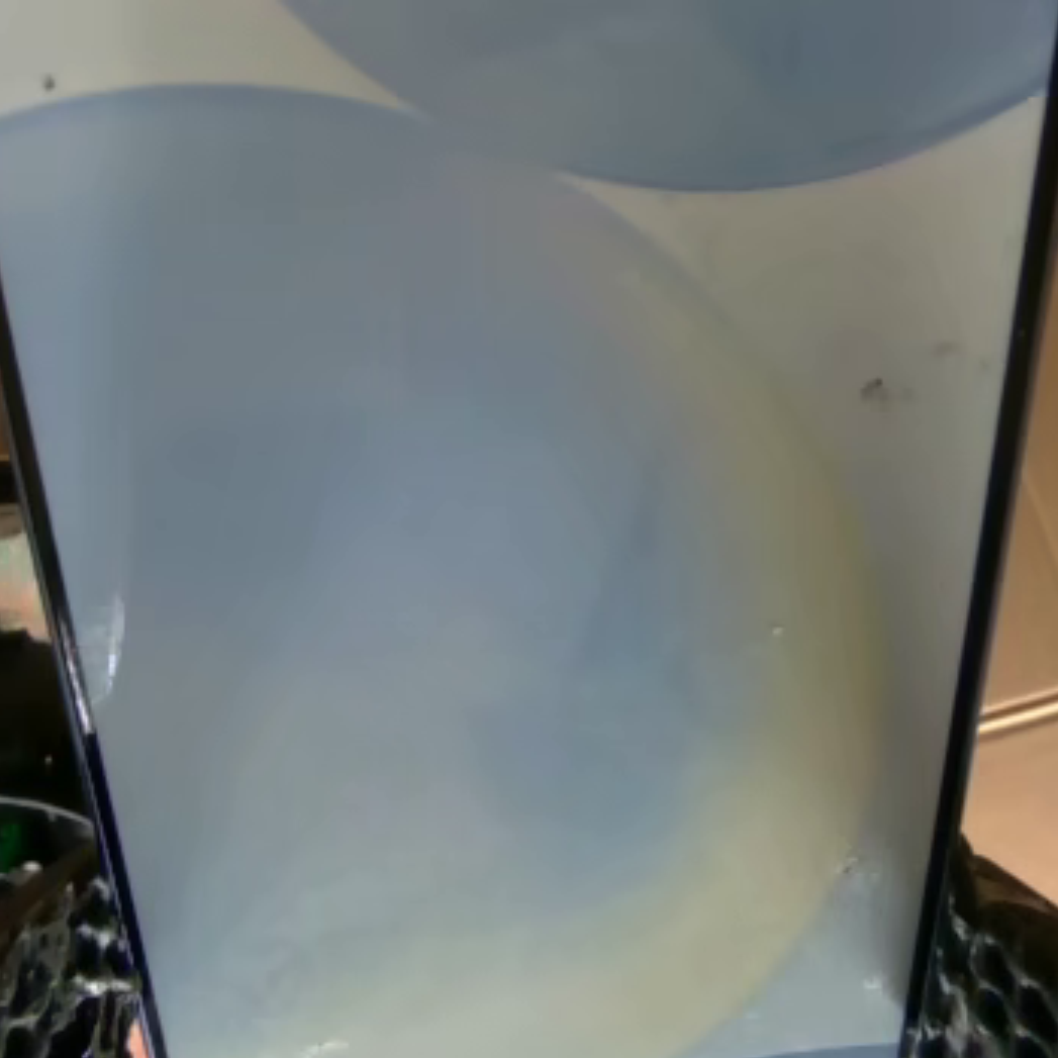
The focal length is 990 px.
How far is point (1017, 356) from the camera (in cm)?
7.1
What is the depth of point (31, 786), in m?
0.46
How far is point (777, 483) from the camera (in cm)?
7.3
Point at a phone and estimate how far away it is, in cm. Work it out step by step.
Position in the image: (513, 301)
Edge pixels: (34, 545), (1001, 545)
Apparent size = 1001 - 34 = 967 px
Physical size: about 7.3 cm
Distance from the camera = focal length * physical size / apparent size = 990 * 7.3 / 967 = 7.5 cm
